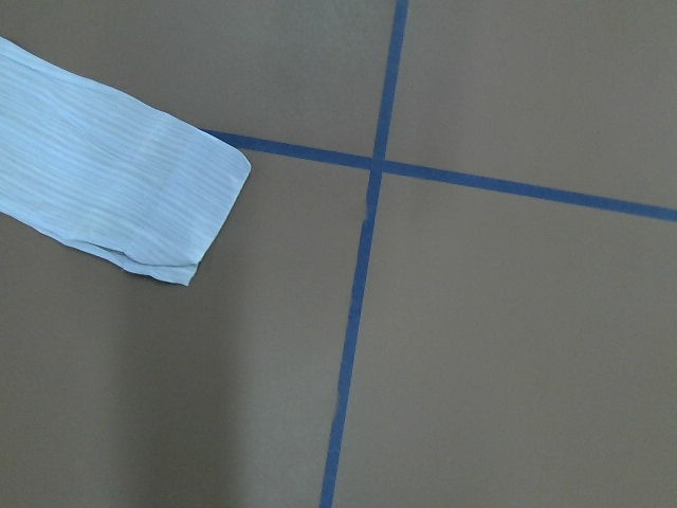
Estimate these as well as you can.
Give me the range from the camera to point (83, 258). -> About 37.2 cm.
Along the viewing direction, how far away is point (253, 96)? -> About 38.2 cm.
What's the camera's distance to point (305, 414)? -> About 38.6 cm.
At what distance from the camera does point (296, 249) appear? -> About 38.5 cm.
